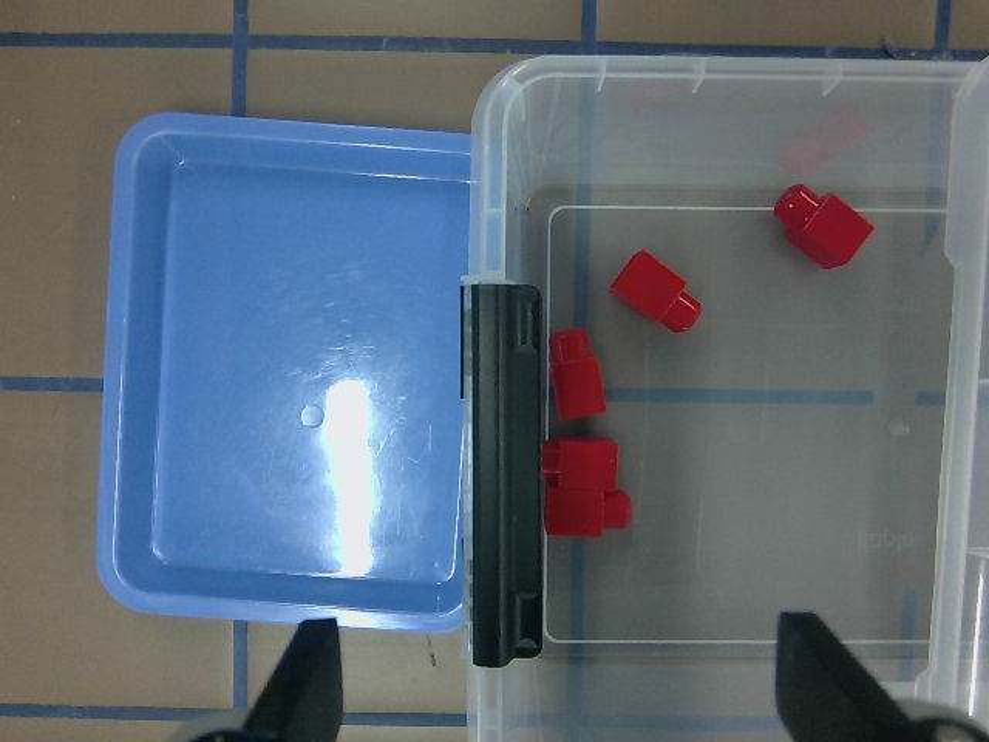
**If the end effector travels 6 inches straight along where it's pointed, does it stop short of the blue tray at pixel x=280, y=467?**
Yes

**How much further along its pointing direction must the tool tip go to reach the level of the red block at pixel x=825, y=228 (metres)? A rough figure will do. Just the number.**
0.32

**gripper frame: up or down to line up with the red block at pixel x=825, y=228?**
up

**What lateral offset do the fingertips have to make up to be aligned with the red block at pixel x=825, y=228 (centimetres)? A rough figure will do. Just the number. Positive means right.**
20

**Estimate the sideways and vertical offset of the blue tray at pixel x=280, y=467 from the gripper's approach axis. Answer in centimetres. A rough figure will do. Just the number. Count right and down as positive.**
[-17, 5]

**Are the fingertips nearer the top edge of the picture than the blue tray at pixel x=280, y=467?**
No

